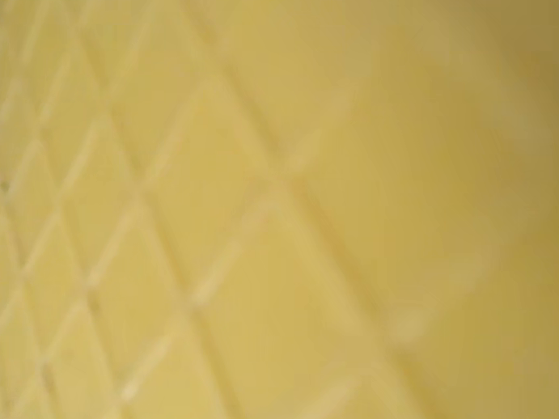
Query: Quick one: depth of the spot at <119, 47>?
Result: About 0.047 metres.
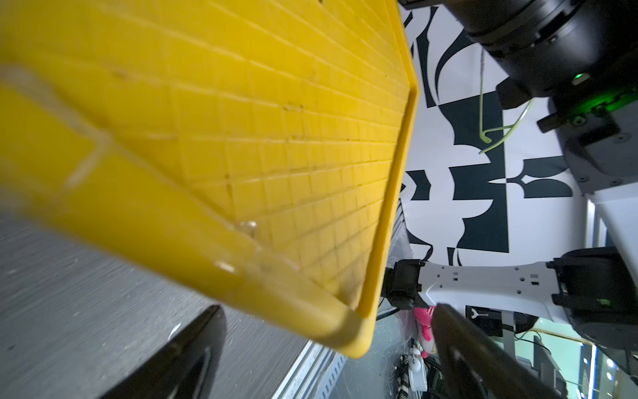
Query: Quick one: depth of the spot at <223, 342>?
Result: About 0.095 metres.
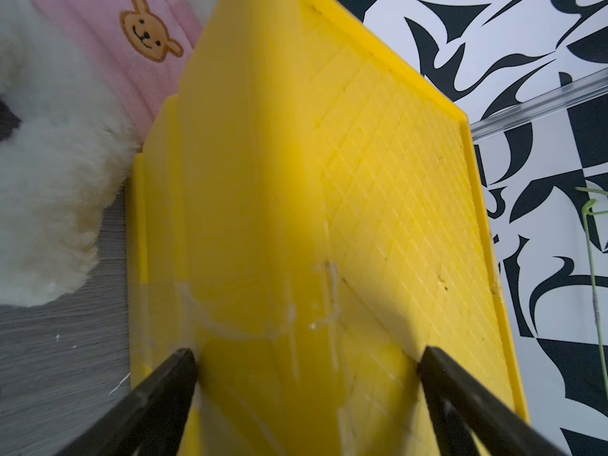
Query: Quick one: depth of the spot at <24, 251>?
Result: About 0.135 metres.
